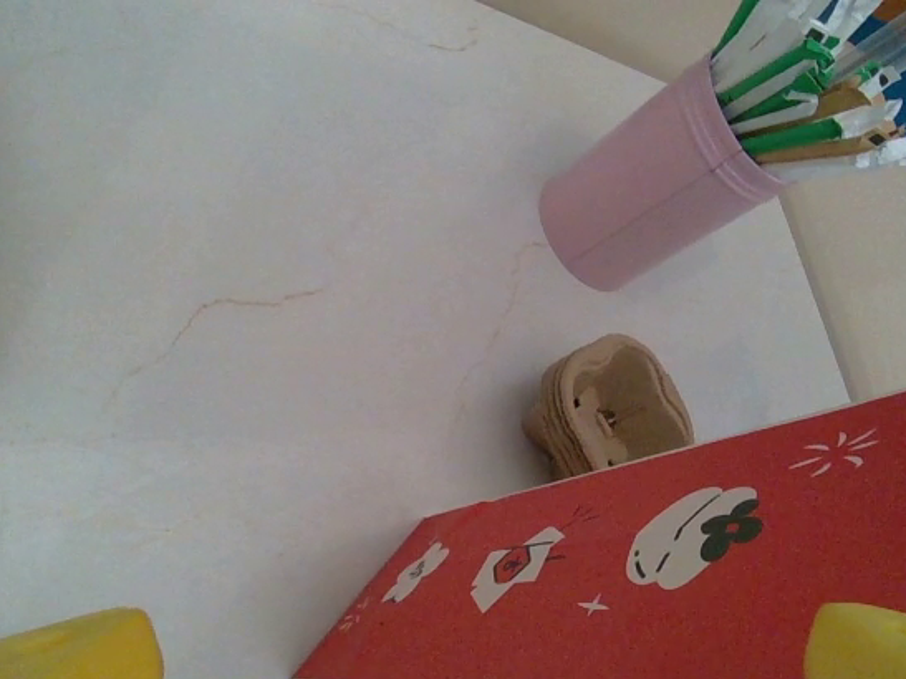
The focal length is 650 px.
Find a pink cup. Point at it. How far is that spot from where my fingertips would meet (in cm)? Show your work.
Where the fingertips would meet: at (482, 638), depth ≈ 9.4 cm
Pink cup: at (671, 174), depth ≈ 41.8 cm
Ahead = object depth − fingertip depth = 41.8 − 9.4 = 32.4 cm
Right of the fingertips ≈ 12.8 cm
Down from the fingertips ≈ -17.8 cm
Straight-line distance = √(ahead² + right² + down²) = √(32.4² + 12.8² + (-17.8)²) = 39.1 cm
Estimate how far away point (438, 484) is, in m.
0.375
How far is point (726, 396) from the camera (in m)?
0.584
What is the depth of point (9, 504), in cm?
25.4
